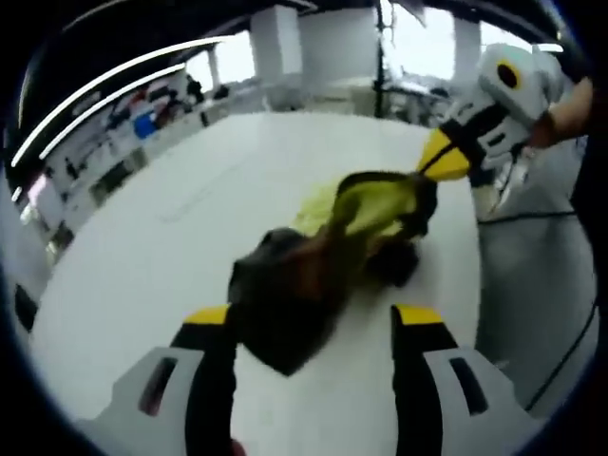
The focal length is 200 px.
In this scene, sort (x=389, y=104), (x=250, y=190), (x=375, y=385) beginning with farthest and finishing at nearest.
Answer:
(x=389, y=104), (x=250, y=190), (x=375, y=385)

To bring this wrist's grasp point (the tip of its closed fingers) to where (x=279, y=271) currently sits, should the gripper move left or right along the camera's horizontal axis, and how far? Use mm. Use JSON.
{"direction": "left", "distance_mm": 24}

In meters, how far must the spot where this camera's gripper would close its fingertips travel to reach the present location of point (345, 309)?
0.111

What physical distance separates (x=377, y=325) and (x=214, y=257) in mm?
251

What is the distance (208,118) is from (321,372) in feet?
11.797

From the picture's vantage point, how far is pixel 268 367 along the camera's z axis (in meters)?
0.172

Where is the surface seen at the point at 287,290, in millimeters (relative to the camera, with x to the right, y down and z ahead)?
(-21, 57, 163)

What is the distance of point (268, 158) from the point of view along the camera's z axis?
1.682 ft

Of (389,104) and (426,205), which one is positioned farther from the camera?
(389,104)

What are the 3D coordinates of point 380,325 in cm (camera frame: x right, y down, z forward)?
(7.6, 11.4, 19.4)

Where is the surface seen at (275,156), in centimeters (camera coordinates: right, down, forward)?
(-9.6, -17.6, 51.5)

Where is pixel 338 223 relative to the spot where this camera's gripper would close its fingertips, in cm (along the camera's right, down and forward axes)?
(2.5, -4.9, 4.6)

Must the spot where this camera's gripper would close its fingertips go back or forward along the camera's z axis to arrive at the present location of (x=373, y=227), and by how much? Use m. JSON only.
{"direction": "forward", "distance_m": 0.044}

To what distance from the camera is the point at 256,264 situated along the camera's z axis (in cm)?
16.4

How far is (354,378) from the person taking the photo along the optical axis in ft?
0.510

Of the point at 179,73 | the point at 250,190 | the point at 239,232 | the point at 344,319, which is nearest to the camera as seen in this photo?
the point at 344,319

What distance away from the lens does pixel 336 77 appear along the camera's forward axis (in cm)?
397.1

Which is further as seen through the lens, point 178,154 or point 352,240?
point 178,154

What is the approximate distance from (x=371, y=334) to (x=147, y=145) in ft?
7.892

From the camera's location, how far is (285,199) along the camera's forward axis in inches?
14.71

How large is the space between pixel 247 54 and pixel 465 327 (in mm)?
6679

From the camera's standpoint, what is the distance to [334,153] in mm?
490

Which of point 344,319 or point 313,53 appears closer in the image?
point 344,319

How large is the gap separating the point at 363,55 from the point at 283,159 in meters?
4.730

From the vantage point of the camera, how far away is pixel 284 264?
6.31 inches

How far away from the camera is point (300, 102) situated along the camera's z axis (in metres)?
3.054

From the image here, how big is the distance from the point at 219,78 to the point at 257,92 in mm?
4821
